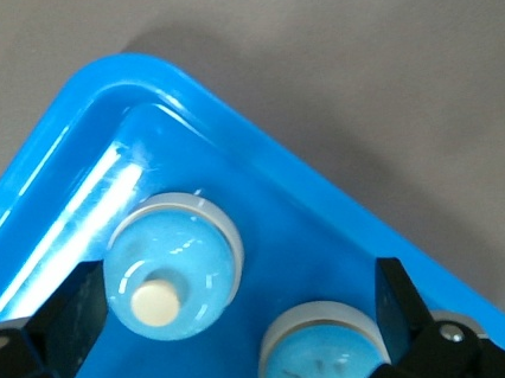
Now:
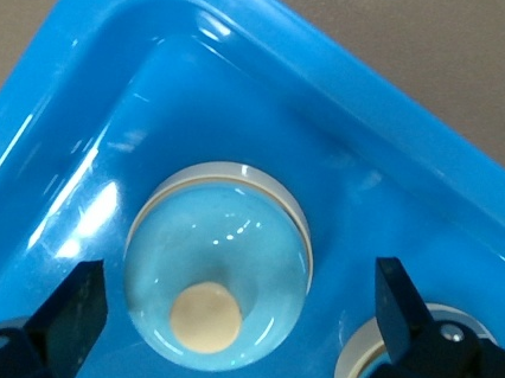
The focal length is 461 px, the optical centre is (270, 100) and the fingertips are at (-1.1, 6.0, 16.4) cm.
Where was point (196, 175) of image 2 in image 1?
[161, 203]
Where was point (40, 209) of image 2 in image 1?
[51, 220]
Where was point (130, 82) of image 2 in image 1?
[116, 134]
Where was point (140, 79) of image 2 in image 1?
[123, 133]
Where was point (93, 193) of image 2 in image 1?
[87, 212]
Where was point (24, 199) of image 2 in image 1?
[43, 209]
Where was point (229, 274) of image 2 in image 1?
[175, 274]
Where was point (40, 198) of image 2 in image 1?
[54, 210]
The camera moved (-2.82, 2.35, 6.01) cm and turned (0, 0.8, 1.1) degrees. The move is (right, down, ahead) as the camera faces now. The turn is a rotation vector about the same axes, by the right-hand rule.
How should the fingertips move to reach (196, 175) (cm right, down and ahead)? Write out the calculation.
Match in image 1: (161, 203)
Lens distortion: small
With the camera's turn undone = (161, 203) rotated by (0, -0.8, -1.1) degrees = (156, 205)
Disparity in x = 156 - 196 = -40 px
Pixels from centre = 156 - 270 = -114 px
Depth = (focal length * move right - pixels from centre * move ahead) / disparity = (461 * (-2.82) - (-114) * 6.01) / (-40) = (-1300.02 - (-685.14)) / (-40) = -614.88 / (-40) = 15.4 cm
Right of the camera = (x - centre x) * depth / focal length = (196 - 270) * 15.4 / 461 = -2.5 cm
Down from the camera = (y - centre y) * depth / focal length = (175 - 100) * 15.4 / 461 = 2.5 cm
Offset = (right, down, depth) - fingertips = (-2.5, 2.5, 15.4) - (-1.1, 6.0, 16.4) = (-1.4, -3.5, -1.0) cm
If I closed now, would that point be between the fingertips? no
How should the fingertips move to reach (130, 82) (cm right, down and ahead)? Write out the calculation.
Match in image 1: (116, 134)
Lens distortion: small
With the camera's turn undone = (116, 134) rotated by (0, -0.8, -1.1) degrees = (109, 137)
Disparity in y = 137 - 82 = 55 px
Pixels from centre = 137 - 100 = 37 px
Depth = (focal length * move down - pixels from centre * move ahead) / disparity = (461 * 2.35 - 37 * 6.01) / 55 = (1083.35 - 222.37) / 55 = 860.98 / 55 = 15.7 cm
Right of the camera = (x - centre x) * depth / focal length = (130 - 270) * 15.7 / 461 = -4.8 cm
Down from the camera = (y - centre y) * depth / focal length = (82 - 100) * 15.7 / 461 = -0.6 cm
Offset = (right, down, depth) - fingertips = (-4.8, -0.6, 15.7) - (-1.1, 6.0, 16.4) = (-3.7, -6.6, -0.7) cm
If I closed now, would that point be between the fingertips? no
